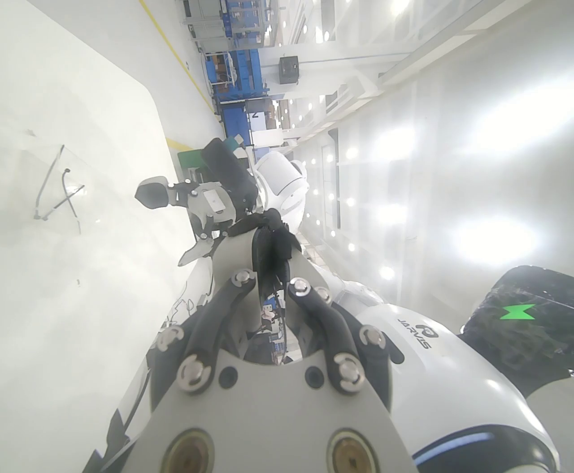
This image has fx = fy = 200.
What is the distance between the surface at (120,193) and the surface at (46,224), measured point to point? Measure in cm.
17
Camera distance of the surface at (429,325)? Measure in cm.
39
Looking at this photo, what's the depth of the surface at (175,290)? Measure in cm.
58
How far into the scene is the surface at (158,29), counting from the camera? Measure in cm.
245
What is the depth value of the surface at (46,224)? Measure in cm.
26
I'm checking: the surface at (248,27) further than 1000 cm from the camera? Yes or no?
no
